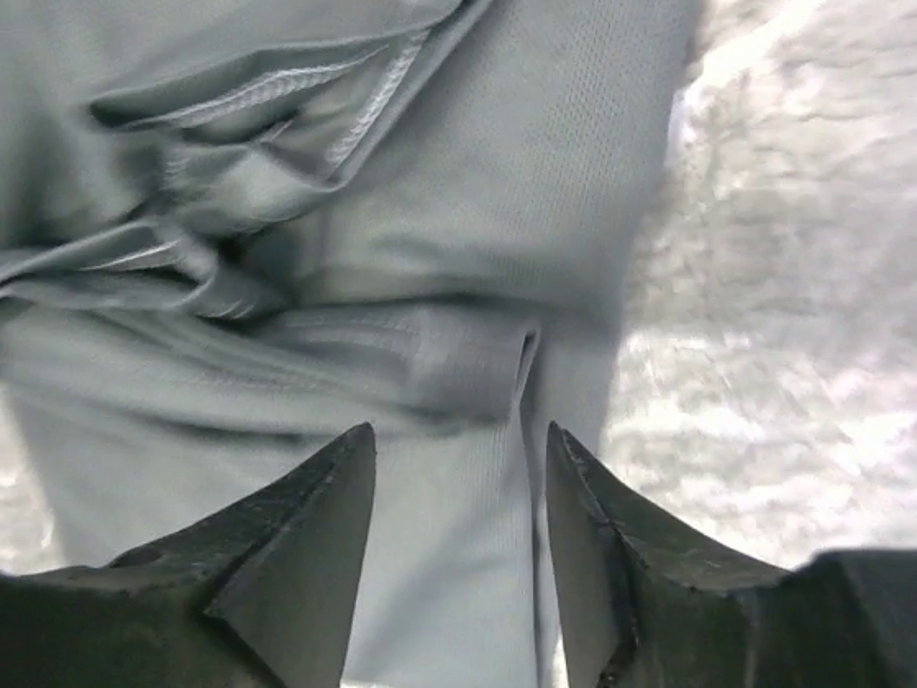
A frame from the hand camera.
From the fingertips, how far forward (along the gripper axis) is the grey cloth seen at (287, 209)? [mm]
It's 51mm.

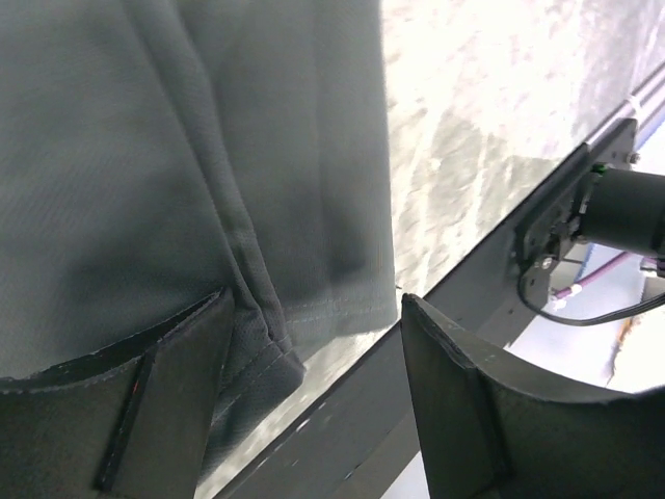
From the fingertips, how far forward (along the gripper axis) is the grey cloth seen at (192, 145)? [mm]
It's 33mm.

